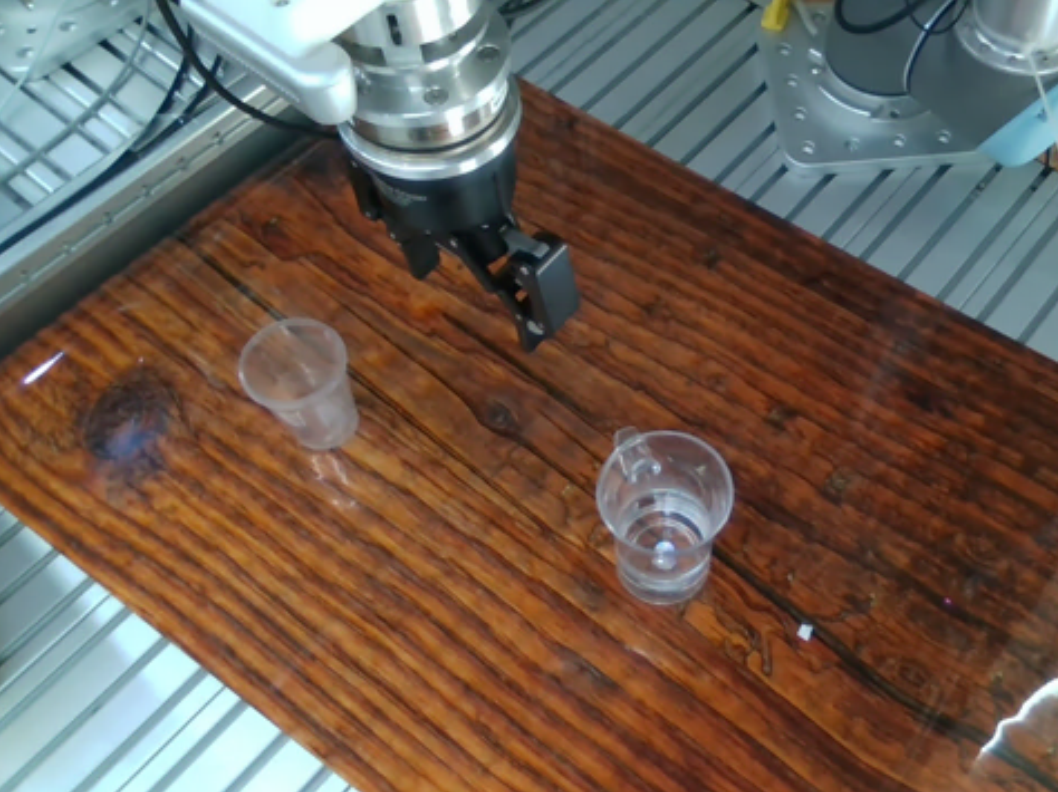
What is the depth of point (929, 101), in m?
0.925
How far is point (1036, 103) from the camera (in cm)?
84.7
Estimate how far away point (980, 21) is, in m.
0.823
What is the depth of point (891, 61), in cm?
93.1
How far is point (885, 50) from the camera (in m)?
0.930
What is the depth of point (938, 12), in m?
0.889
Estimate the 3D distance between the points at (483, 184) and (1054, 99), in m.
0.538
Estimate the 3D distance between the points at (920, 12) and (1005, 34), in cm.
11.0
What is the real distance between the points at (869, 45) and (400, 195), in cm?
57.8
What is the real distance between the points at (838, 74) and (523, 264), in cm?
57.7
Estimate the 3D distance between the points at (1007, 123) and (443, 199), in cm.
54.8
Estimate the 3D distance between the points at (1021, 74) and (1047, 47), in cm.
2.8
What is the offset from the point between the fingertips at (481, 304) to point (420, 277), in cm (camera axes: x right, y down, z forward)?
-4.0, -1.8, 0.8
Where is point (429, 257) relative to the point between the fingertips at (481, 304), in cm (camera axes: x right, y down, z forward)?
-3.3, -3.0, 0.5
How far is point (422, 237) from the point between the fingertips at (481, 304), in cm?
5.4
